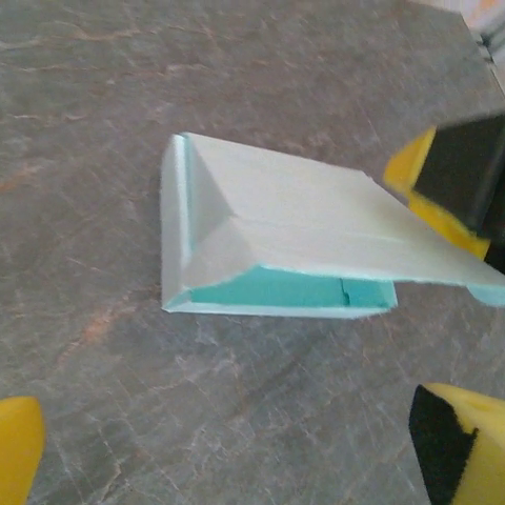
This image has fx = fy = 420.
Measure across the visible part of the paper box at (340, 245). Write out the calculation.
Physical size ≈ 10.5 cm
Edge pixels: (338, 316), (344, 168)
Size in the image = √((344 - 338)² + (316 - 168)²) = 148 px
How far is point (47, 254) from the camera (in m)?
0.238
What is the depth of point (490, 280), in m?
0.197
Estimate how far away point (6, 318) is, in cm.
21.8
